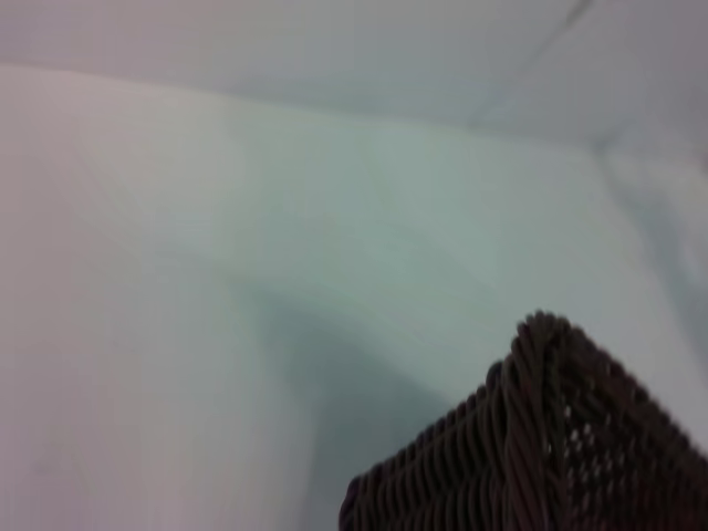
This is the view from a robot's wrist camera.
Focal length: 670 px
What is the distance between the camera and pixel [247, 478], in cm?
About 32 cm.
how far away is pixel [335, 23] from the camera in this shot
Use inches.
Estimated at 17 in.
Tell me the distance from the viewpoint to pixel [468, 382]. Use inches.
About 17 in from the camera.
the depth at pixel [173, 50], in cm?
I'd say 40 cm.
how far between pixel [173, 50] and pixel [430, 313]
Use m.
Roughly 0.23 m in a straight line.
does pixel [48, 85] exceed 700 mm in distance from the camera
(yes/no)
No.
